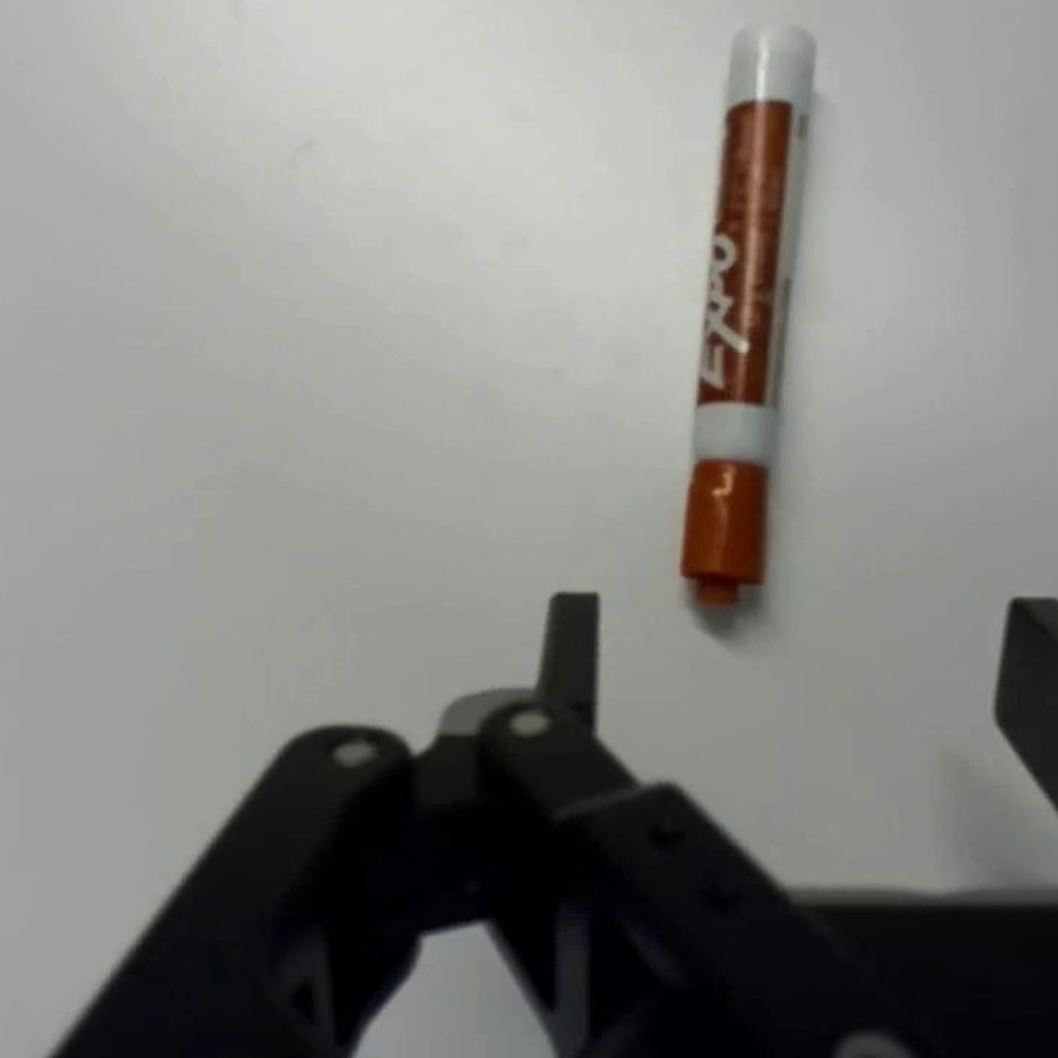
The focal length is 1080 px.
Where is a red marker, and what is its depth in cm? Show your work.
Pixel: (742, 293)
Edges: (703, 323), (785, 331)
Size in the image = sqrt((785 - 703)**2 + (331 - 323)**2) = 82 px
Actual size ~ 1.7 cm
Depth = focal length * actual size / size in the image = 1080 * 1.7 / 82 = 22.4 cm
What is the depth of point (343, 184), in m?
0.241
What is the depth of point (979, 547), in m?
0.220
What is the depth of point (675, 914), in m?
0.085
